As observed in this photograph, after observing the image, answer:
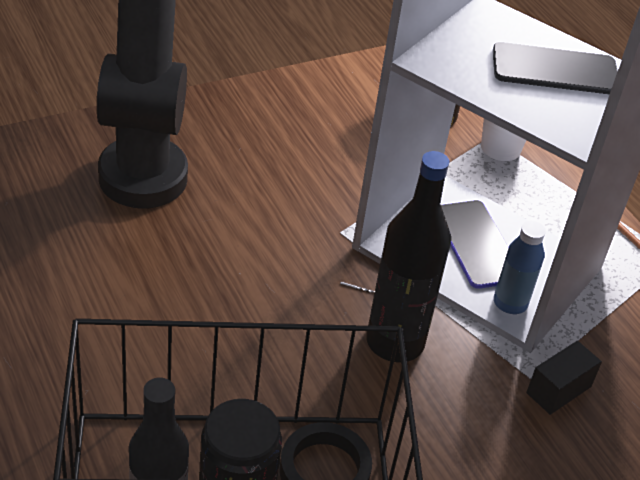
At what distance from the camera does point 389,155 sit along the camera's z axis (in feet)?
4.982

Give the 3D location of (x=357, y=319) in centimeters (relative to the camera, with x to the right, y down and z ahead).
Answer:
(4.8, 10.2, 151.4)

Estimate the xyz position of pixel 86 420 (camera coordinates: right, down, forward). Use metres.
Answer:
(-0.269, 0.208, 1.361)

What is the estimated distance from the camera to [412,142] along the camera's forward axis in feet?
5.132

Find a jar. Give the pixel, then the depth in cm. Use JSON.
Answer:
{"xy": [240, 442], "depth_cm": 119.9}

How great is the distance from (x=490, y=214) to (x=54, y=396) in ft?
2.155

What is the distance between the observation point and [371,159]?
4.880ft

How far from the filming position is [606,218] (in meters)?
1.476

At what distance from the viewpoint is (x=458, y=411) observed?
1.425 meters

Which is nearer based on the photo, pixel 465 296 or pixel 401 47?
pixel 401 47

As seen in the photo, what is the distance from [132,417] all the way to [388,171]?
462 millimetres

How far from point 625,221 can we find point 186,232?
0.630 meters

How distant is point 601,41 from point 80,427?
101.95 inches

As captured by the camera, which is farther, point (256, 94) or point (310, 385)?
point (256, 94)

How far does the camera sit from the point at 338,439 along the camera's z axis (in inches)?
53.52

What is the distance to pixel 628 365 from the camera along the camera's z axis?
150.5cm

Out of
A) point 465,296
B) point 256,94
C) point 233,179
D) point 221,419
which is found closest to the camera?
point 221,419

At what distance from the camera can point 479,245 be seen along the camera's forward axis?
1.603 metres
